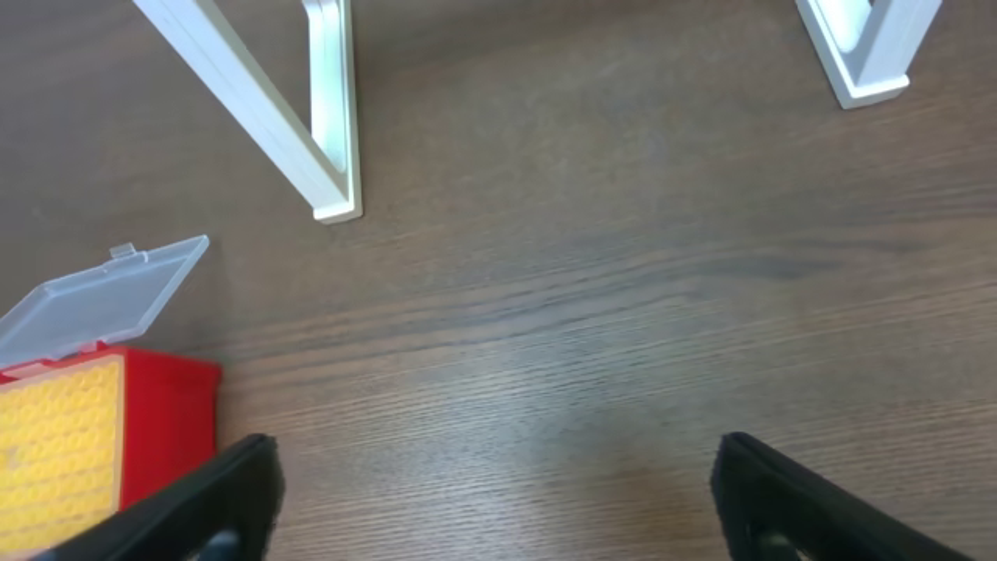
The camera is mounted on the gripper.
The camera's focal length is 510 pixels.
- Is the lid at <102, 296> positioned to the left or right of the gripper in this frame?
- Left
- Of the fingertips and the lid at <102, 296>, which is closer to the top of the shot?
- The lid at <102, 296>
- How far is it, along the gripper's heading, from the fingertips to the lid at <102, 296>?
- ~20.1 cm
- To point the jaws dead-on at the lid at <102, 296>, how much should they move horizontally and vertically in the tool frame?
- Left 25.3 cm / down 8.5 cm
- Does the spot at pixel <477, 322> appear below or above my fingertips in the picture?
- Above
